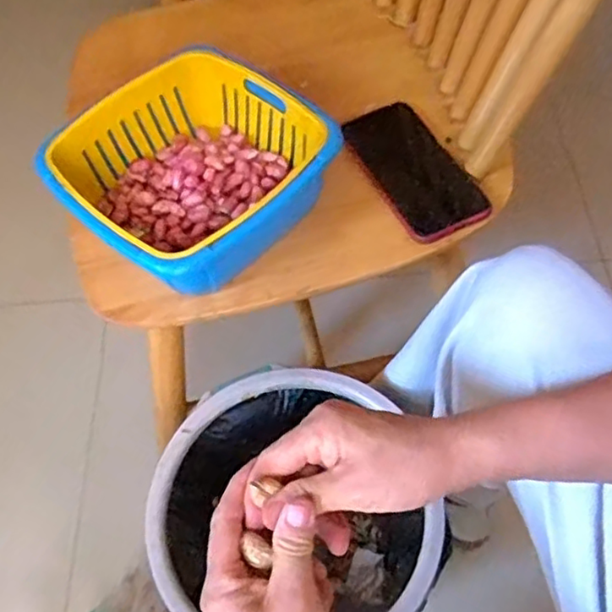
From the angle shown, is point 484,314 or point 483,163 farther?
point 483,163

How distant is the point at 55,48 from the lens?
1.984m

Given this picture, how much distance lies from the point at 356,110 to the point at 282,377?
29.4 centimetres

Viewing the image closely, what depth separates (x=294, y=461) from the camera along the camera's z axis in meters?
0.373

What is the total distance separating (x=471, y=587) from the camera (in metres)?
0.766

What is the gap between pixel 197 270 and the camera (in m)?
0.473

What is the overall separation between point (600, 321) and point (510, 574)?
18.85 inches

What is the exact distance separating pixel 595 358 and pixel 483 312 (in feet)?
0.262

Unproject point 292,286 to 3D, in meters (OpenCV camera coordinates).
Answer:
(-0.011, -0.017, 0.539)

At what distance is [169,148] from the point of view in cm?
60.1

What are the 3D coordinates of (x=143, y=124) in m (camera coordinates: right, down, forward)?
(-0.151, -0.168, 0.585)

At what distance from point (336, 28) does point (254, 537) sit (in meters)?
0.567

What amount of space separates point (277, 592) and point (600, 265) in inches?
34.29

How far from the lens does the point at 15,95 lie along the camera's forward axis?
1.889 m

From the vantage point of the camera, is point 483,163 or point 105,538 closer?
point 483,163

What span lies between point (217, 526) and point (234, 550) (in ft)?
0.057

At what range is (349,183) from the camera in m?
0.581

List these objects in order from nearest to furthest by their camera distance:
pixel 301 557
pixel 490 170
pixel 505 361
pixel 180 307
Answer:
pixel 301 557 < pixel 505 361 < pixel 180 307 < pixel 490 170

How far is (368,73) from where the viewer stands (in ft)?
2.239

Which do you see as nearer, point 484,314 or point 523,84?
point 484,314

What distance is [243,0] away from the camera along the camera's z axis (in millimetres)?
707

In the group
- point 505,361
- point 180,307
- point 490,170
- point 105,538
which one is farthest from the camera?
point 105,538

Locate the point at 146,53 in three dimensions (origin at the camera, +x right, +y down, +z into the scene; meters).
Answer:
(-0.172, -0.273, 0.683)
